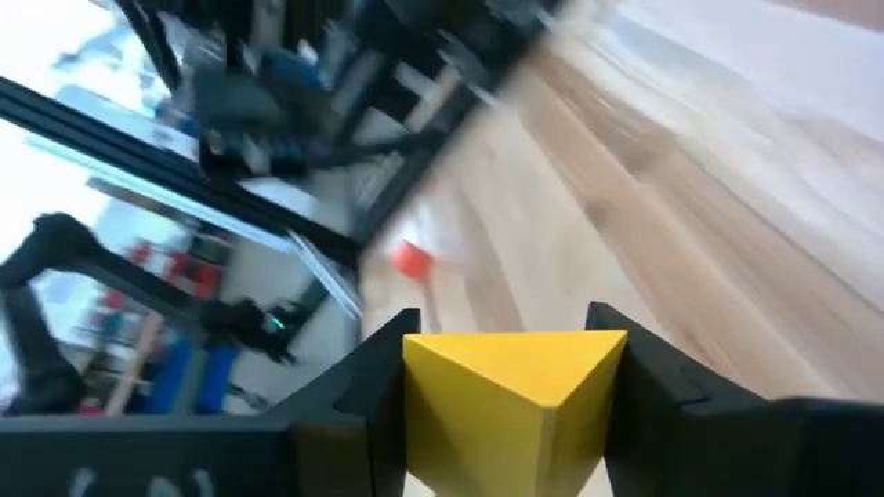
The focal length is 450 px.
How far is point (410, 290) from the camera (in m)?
0.513
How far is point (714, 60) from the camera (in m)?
0.296
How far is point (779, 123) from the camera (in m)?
0.244
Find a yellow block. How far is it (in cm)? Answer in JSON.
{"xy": [507, 391], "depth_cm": 6.9}
